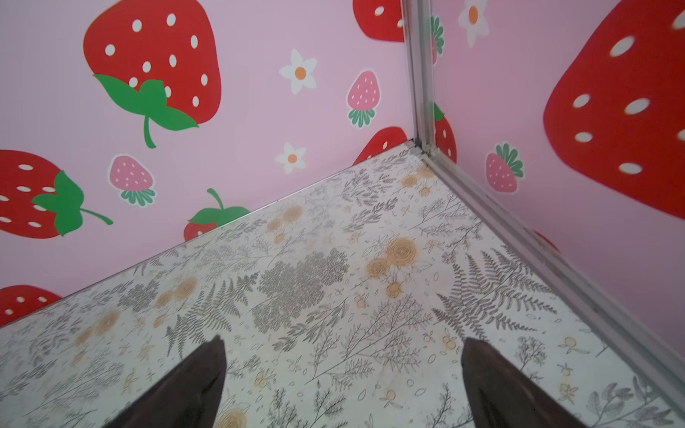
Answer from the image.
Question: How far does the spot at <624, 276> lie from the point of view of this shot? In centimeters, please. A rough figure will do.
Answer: About 25 centimetres.

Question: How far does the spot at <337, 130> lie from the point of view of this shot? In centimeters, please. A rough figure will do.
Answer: About 52 centimetres.

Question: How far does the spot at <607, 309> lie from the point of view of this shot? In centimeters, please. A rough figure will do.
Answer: About 27 centimetres.

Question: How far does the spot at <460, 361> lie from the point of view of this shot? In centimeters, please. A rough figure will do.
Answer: About 27 centimetres.

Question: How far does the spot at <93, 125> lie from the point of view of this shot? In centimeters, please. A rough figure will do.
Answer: About 40 centimetres.

